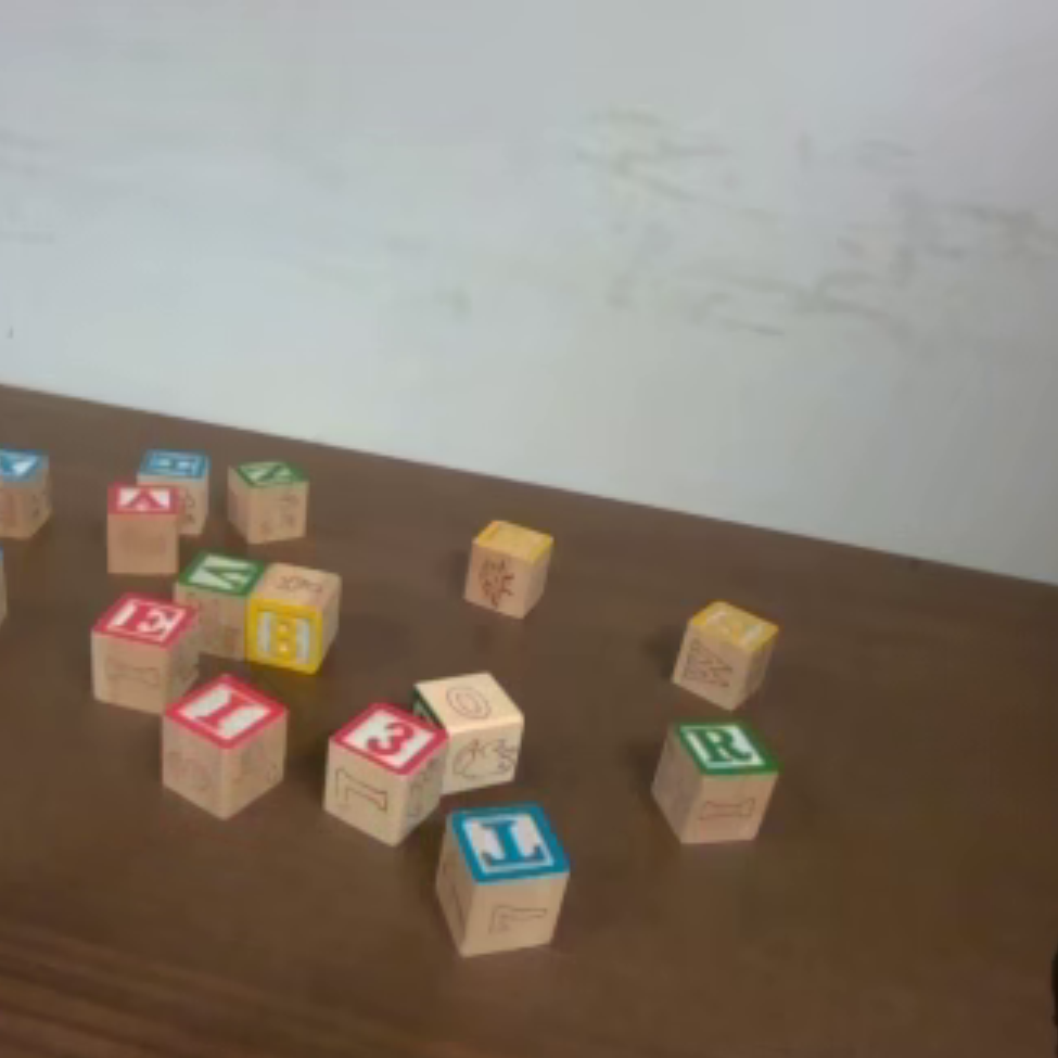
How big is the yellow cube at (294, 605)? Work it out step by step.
Real size ~ 4.0 cm
Edges: (283, 664), (302, 568)
Size in pixels = sqrt((302 - 283)**2 + (664 - 568)**2) = 98 px
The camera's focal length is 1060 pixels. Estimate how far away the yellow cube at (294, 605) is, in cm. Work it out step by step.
Depth = focal length * real size / size in pixels = 1060 * 4.0 / 98 = 43.3 cm
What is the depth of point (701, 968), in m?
0.324
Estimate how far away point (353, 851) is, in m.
0.348
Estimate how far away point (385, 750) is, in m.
0.346
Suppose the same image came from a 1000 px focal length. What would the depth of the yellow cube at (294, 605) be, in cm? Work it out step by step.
Depth = focal length * real size / size in pixels = 1000 * 4.0 / 98 = 40.8 cm
